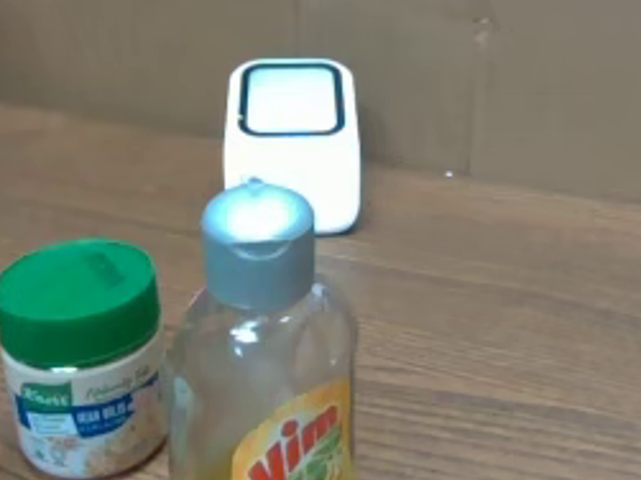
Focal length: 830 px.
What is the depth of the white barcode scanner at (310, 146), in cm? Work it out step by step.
Physical size ≈ 8.8 cm
Endpoints: (226, 146), (358, 146)
Apparent size = 358 - 226 = 132 px
Depth = focal length × physical size / apparent size = 830 × 8.8 / 132 = 55.3 cm
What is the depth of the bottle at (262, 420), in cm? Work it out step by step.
Physical size ≈ 5.4 cm
Endpoints: (169, 420), (351, 420)
Apparent size = 351 - 169 = 182 px
Depth = focal length × physical size / apparent size = 830 × 5.4 / 182 = 24.6 cm
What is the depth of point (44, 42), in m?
0.79
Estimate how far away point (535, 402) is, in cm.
40.3
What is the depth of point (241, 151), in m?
0.55
